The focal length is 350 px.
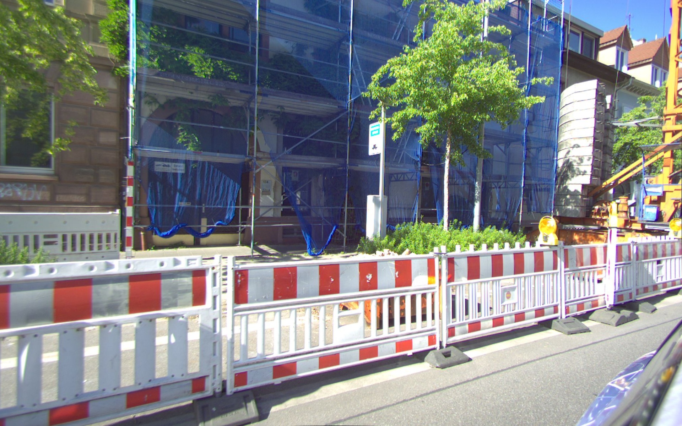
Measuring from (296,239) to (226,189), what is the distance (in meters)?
3.23

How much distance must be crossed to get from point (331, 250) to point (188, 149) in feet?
14.0

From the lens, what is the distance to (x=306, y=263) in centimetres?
806

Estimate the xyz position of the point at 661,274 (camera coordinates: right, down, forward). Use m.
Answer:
(5.72, 1.11, 6.21)

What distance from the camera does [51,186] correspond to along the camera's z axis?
7.84 meters

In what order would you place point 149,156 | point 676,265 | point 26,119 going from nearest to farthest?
1. point 676,265
2. point 149,156
3. point 26,119

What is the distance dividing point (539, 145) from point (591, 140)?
10.5ft

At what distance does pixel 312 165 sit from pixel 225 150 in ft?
8.26

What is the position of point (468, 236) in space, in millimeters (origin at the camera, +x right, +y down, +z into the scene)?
(2918, 584, 7810)

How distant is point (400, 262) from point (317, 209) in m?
3.59

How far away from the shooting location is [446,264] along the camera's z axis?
7736 mm

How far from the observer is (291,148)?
8.84 meters

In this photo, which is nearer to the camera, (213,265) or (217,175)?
(213,265)

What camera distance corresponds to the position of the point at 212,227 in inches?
317

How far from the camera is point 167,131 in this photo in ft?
30.2

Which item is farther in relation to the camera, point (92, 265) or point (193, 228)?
point (193, 228)

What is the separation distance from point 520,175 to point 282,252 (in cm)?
954

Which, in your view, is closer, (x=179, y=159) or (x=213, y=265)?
(x=213, y=265)

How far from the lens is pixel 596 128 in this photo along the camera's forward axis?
407 inches

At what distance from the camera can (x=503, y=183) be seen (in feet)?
50.1

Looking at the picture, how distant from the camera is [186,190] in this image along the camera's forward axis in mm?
7727

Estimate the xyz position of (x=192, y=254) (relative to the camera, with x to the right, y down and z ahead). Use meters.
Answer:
(-3.45, 1.03, 8.42)

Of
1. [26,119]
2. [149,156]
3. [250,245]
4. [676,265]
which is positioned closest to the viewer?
[676,265]
